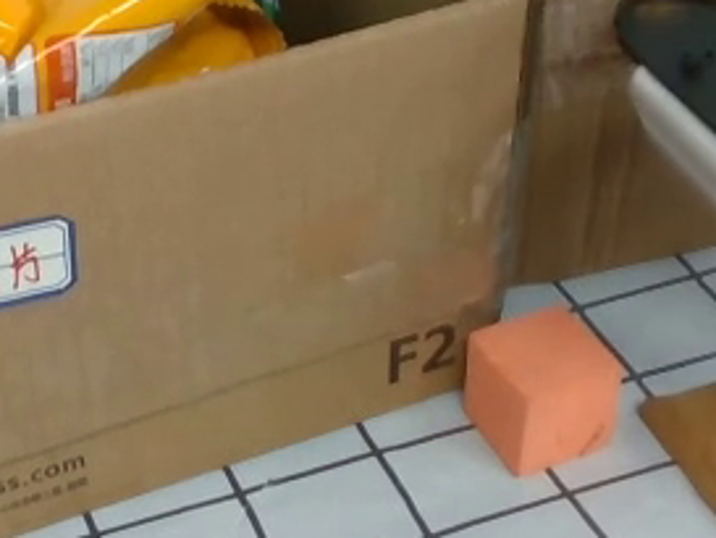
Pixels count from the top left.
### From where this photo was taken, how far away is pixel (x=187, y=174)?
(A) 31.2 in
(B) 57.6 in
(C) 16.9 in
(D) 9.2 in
(C) 16.9 in

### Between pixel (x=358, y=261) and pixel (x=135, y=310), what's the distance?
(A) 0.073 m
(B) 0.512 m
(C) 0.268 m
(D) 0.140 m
(A) 0.073 m

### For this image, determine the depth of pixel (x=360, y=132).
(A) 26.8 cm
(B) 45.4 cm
(B) 45.4 cm

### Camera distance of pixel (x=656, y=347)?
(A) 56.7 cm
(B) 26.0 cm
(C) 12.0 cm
(A) 56.7 cm

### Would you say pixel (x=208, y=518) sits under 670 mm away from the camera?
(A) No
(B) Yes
(B) Yes

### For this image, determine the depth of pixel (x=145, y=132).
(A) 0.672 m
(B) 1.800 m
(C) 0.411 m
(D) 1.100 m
(C) 0.411 m

